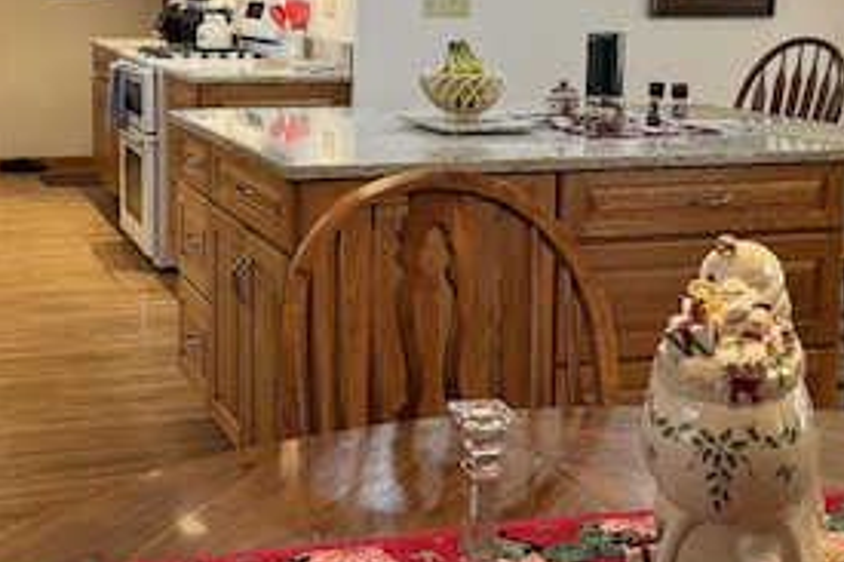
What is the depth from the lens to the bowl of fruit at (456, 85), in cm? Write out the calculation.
Opposite edges: (438, 62), (489, 112)
Physical span across the view: about 18.1 cm
Span in the image = sqrt((489 - 438)^2 + (112 - 62)^2) = 71 px
Focal length: about 1320 px
Depth = focal length * physical span / span in the image = 1320 * 18.1 / 71 = 336.5 cm
